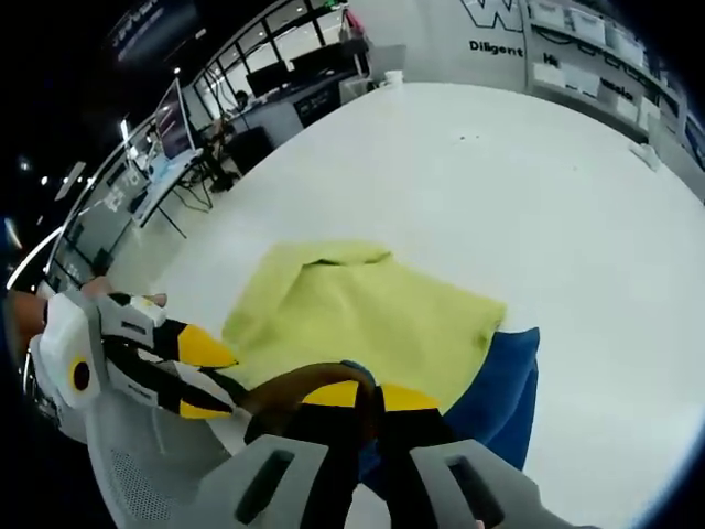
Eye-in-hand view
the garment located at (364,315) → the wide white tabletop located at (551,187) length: 0.328 metres
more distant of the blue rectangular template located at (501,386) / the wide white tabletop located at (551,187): the wide white tabletop
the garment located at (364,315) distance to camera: 0.193 metres
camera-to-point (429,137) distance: 0.386 metres
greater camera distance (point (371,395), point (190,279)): point (190,279)
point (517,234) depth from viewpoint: 0.224 metres
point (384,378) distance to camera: 0.175 metres
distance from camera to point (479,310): 0.186 metres
